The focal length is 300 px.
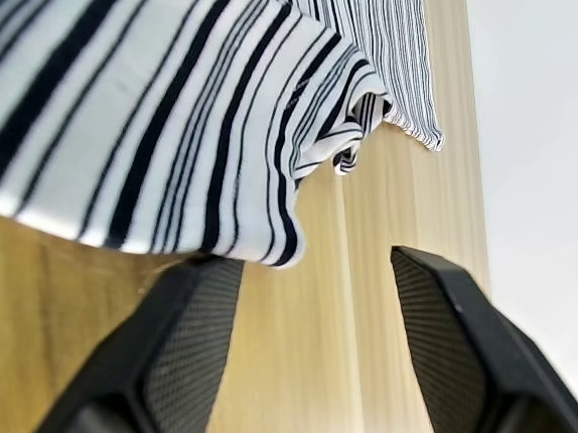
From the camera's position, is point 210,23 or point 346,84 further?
point 346,84

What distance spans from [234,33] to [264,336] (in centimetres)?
11.7

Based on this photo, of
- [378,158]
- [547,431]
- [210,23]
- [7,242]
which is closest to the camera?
[547,431]

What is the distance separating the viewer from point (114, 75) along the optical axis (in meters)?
0.089

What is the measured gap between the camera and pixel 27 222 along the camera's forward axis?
0.075 meters

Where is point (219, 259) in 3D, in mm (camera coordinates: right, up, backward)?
(-18, -11, -80)

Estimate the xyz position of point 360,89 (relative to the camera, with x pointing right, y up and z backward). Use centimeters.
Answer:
(4.0, 7.1, -17.5)

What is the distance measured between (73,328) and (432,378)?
0.094 meters

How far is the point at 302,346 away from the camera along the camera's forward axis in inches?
5.97

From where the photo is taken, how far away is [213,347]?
78 millimetres

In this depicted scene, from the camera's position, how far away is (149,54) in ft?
0.308

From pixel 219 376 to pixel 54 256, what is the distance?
2.10 inches

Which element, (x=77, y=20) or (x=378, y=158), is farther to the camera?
(x=378, y=158)

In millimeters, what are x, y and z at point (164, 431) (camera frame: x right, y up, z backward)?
(-24, -42, -58)

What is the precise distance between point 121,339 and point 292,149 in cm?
9.7

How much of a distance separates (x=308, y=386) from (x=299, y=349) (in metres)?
0.022

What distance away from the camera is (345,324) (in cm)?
18.5

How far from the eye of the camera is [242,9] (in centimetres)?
11.2

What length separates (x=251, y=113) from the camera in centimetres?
11.3

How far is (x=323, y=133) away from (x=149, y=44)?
3.23 inches

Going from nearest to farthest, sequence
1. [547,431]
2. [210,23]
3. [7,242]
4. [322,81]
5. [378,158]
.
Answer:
[547,431]
[7,242]
[210,23]
[322,81]
[378,158]

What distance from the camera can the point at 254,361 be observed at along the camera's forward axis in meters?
0.124

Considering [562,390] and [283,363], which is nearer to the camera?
[562,390]
